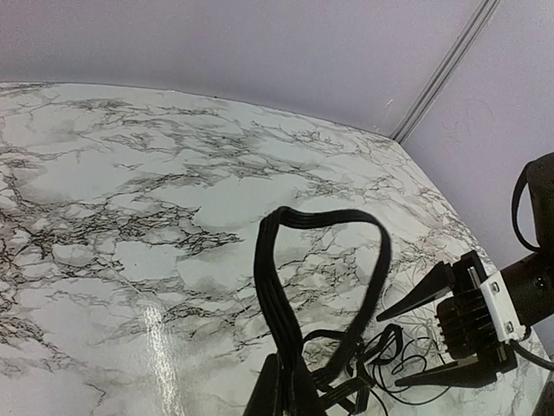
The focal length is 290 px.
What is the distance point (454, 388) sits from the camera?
0.846 ft

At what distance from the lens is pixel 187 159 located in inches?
13.63

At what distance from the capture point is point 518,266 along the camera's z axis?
0.18 metres

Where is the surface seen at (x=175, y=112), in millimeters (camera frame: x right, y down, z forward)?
(-163, -154, 408)

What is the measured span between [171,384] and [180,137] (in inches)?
12.02

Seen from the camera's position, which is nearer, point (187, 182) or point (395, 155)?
point (187, 182)

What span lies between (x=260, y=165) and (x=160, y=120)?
16.1 cm

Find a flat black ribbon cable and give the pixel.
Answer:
(275,286)

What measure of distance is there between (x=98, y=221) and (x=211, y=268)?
117 millimetres

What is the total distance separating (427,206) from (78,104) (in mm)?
646

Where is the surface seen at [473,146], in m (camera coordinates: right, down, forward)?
(0.481, -0.167, 0.614)

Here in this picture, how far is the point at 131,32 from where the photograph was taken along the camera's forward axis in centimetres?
36.8

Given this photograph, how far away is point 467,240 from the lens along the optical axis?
532mm

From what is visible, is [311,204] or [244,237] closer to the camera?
[244,237]

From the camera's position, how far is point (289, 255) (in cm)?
30.7

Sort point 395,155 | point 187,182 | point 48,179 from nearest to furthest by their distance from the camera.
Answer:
point 48,179, point 187,182, point 395,155

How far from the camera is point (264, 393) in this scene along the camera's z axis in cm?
6.6

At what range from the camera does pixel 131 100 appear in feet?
1.27
